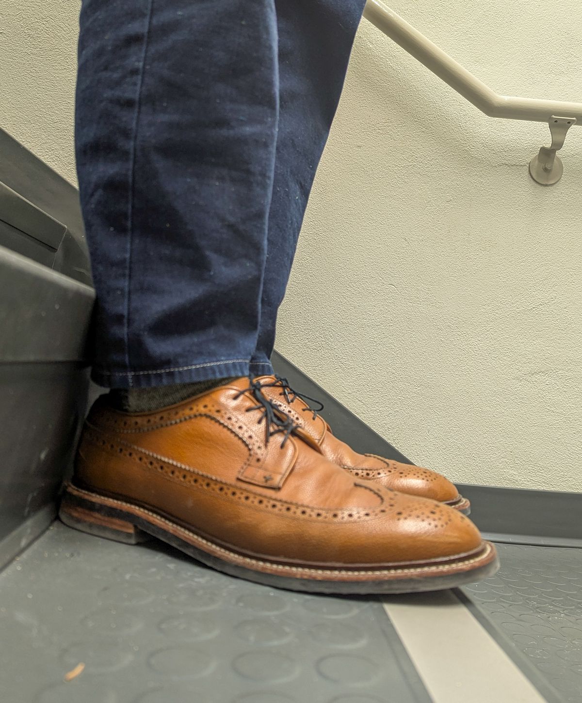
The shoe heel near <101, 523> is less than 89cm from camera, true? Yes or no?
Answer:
Yes
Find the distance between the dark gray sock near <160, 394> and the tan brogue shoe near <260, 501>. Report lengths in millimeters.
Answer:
About 109mm
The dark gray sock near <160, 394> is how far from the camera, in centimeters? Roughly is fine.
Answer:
About 51cm
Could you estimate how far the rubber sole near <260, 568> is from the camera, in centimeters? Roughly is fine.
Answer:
About 46cm
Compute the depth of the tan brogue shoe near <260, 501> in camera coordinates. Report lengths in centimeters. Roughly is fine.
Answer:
About 47cm
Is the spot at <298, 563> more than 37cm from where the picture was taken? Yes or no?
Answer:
Yes
